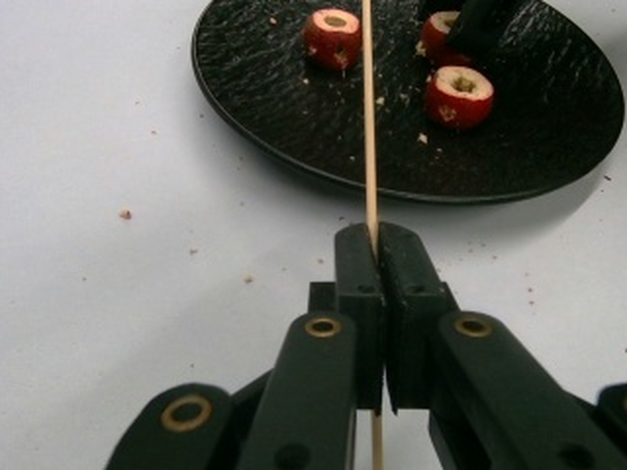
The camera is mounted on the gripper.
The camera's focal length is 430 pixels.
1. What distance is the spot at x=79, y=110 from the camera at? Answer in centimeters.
approximately 20.1 cm
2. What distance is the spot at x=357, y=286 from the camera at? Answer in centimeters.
approximately 8.0 cm
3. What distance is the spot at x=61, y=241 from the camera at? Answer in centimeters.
approximately 15.8 cm
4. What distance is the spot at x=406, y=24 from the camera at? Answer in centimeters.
approximately 24.6 cm
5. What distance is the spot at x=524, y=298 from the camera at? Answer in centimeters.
approximately 15.3 cm
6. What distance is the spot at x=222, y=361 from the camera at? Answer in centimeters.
approximately 13.5 cm
